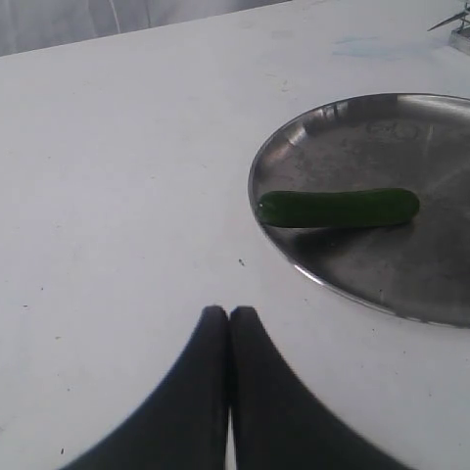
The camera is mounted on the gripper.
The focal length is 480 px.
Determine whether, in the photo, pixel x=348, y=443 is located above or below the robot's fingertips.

below

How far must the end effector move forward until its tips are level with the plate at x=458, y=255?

0.173 m

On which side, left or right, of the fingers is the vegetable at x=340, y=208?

right

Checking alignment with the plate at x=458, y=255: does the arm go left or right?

right

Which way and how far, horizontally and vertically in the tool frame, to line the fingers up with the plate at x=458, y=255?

right: 0.146 m, down: 0.058 m

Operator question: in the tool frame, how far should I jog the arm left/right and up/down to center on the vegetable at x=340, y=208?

right: 0.076 m, down: 0.036 m

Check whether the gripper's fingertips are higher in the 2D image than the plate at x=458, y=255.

no

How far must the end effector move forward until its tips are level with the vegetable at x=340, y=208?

0.197 m

